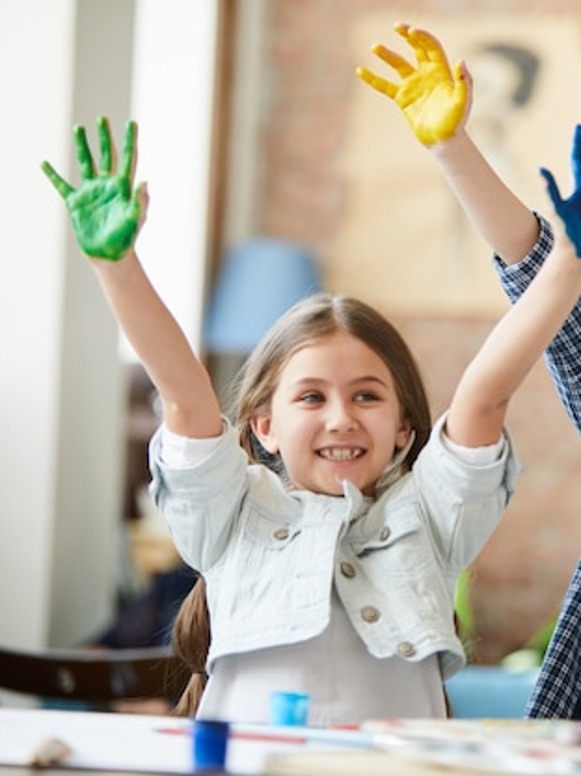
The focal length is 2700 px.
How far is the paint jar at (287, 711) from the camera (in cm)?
215.2
